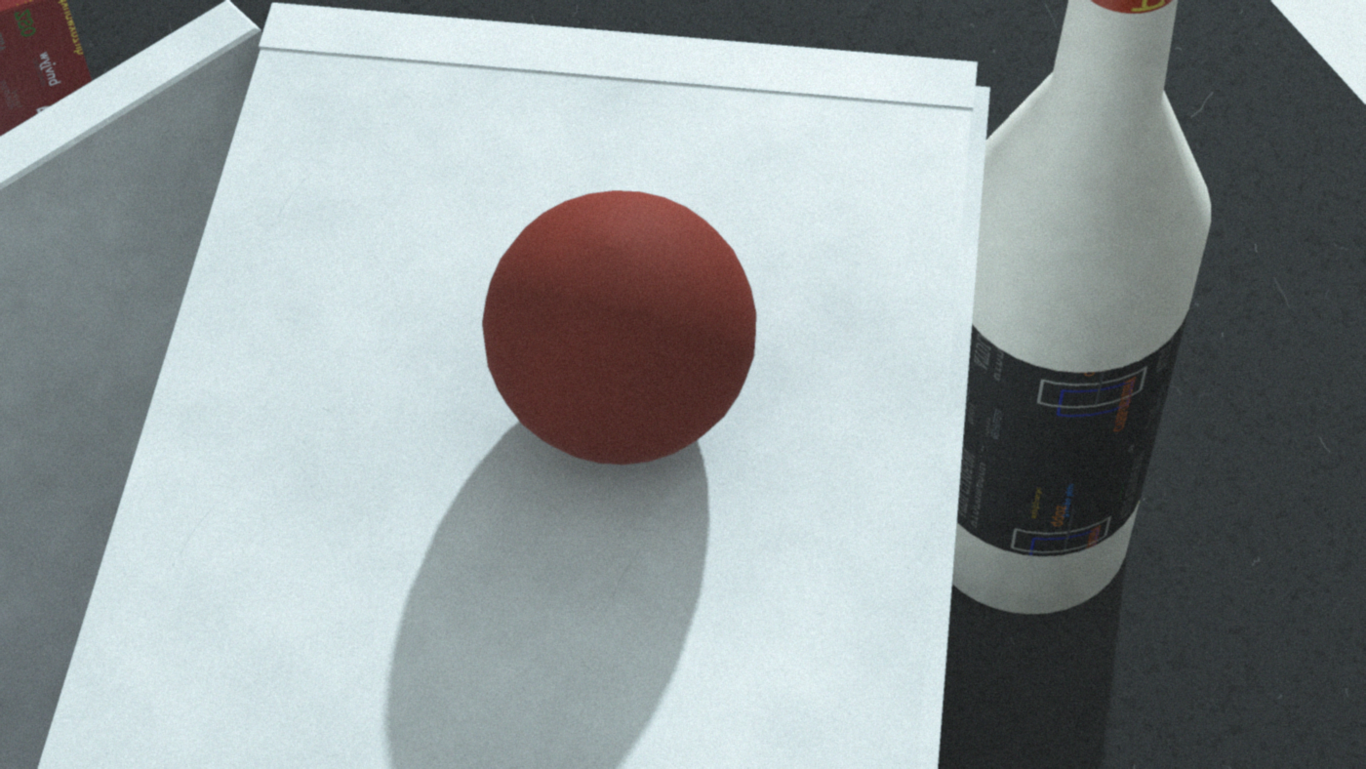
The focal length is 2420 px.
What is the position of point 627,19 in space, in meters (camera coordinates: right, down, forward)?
(-0.024, -0.157, 1.040)

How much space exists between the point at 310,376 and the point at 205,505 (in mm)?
38

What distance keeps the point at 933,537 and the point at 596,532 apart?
0.070 meters

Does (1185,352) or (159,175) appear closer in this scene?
(159,175)

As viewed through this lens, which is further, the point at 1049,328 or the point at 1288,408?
the point at 1288,408

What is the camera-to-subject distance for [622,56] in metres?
0.583

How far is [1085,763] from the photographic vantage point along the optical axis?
0.836 m

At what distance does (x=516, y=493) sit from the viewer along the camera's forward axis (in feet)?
1.682

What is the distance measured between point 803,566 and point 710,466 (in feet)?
0.102

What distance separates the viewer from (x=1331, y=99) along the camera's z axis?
1.008 metres

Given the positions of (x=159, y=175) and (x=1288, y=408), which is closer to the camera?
(x=159, y=175)

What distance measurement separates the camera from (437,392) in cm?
52.8

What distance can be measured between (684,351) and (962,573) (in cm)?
40.8

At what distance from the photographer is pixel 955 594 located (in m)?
0.875

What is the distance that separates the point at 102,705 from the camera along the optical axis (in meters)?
0.486

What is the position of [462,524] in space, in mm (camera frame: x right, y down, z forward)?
(-46, 29, 509)

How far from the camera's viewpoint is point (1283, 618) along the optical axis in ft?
2.845
